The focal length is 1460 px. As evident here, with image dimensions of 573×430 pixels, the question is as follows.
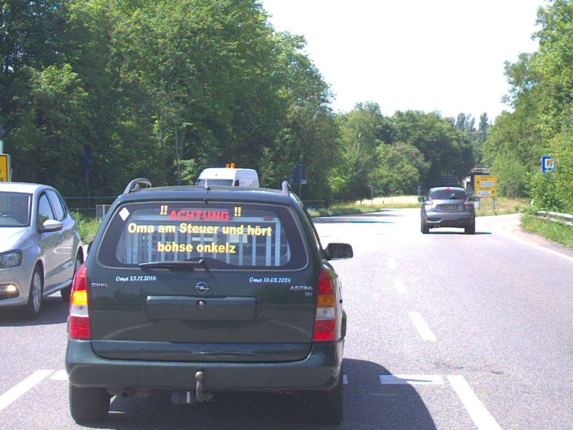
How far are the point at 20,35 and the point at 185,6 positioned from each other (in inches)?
460

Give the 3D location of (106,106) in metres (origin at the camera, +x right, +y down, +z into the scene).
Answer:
(-8.47, -5.05, 68.54)

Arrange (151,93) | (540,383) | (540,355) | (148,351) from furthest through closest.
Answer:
(151,93)
(540,355)
(540,383)
(148,351)

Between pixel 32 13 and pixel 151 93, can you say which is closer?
pixel 32 13

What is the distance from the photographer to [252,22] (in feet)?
249

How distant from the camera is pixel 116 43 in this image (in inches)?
2894

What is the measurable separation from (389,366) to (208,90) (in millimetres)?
62741

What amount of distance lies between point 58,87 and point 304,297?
55.9 m

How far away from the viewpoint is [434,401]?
10.1 m

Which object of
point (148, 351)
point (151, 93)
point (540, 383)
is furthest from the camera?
point (151, 93)

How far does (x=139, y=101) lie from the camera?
7075 centimetres

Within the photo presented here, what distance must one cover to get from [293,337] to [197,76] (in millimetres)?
69045

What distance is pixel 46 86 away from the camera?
208 ft

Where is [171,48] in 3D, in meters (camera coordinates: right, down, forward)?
(-5.94, -8.55, 75.41)

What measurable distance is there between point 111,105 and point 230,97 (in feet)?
38.8

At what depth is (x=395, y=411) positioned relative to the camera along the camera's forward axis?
9598 millimetres

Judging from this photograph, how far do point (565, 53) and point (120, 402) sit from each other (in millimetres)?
57619

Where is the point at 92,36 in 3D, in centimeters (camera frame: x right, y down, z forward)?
(-898, -821, 6754)

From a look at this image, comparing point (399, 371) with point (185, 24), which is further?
point (185, 24)

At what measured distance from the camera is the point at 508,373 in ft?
37.6

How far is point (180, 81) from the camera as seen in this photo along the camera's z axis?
2998 inches

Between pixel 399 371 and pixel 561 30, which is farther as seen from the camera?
pixel 561 30

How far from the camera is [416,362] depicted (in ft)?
39.9
